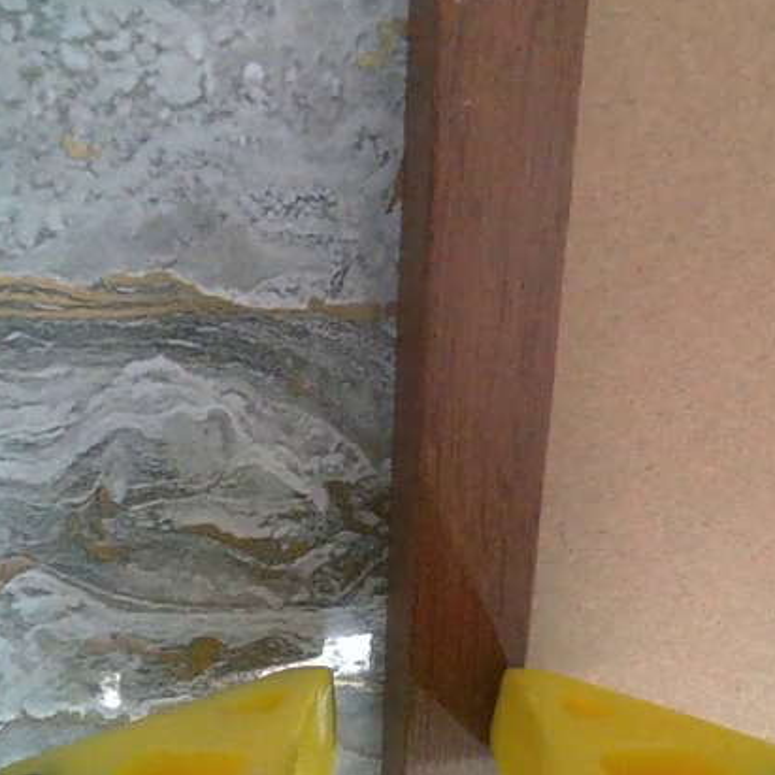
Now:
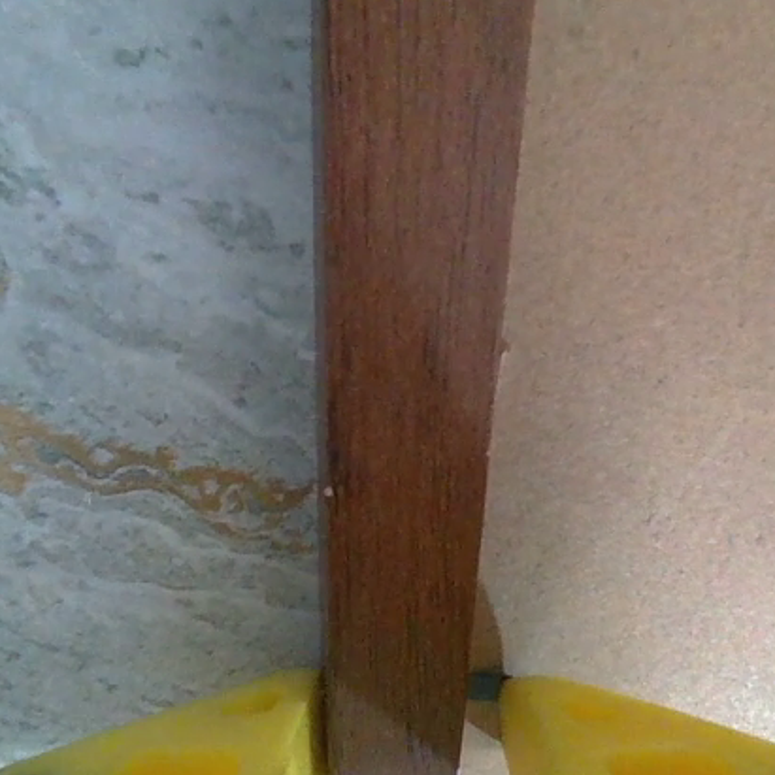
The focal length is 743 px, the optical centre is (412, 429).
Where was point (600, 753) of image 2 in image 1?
on the gripper
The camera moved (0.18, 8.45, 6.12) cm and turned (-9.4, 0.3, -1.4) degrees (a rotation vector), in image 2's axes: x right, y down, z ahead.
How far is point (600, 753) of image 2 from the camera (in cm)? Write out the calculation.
In image 1: it moves with the camera, so can't triangulate
Depth by eye ≈ 6.8 cm
